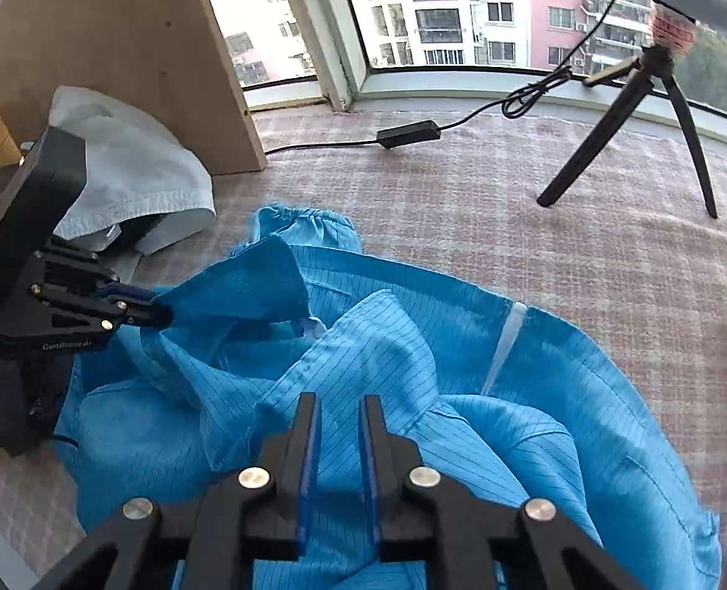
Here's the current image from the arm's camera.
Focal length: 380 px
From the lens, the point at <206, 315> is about 249 millimetres away.
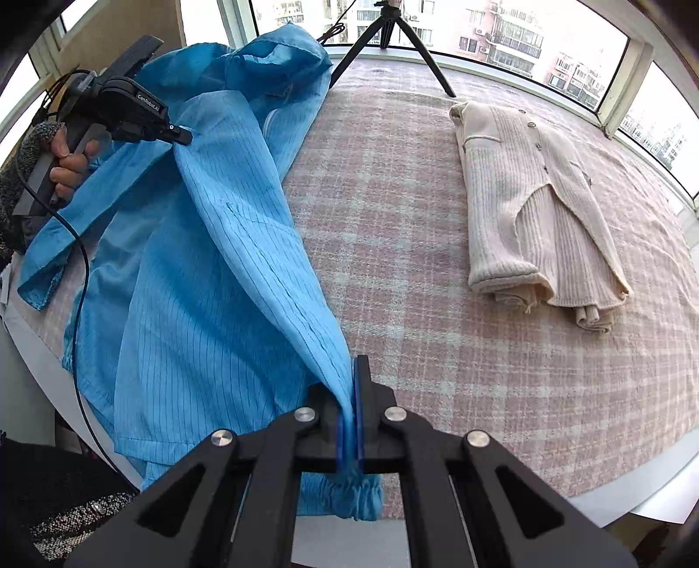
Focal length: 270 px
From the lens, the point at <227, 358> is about 186 millimetres away.
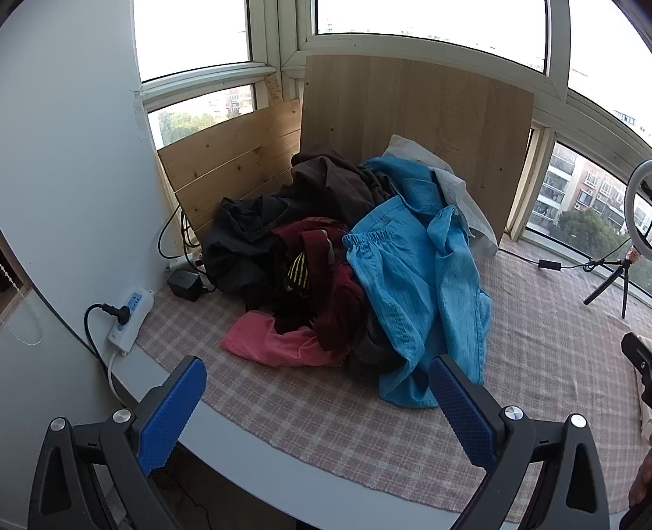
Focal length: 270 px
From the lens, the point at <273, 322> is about 414 millimetres away.
